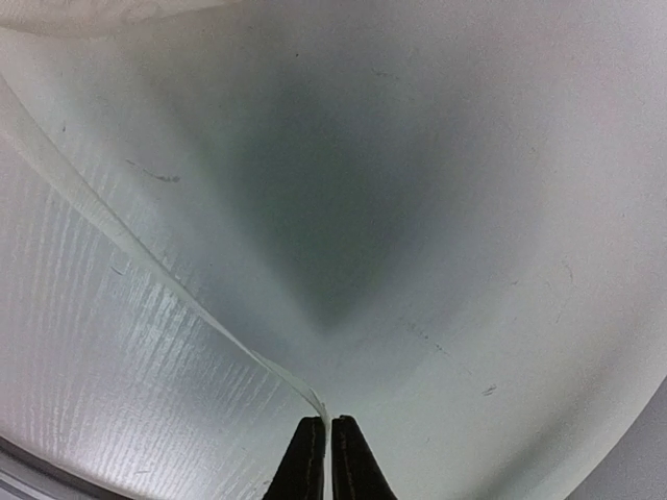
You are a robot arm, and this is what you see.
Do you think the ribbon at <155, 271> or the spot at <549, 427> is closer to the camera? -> The ribbon at <155, 271>.
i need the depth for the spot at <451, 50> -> About 0.093 m.
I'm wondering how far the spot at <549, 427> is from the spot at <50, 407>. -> About 0.254 m.
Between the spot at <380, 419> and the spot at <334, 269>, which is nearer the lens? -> The spot at <334, 269>.
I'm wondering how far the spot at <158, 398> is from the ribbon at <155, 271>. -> About 0.050 m.
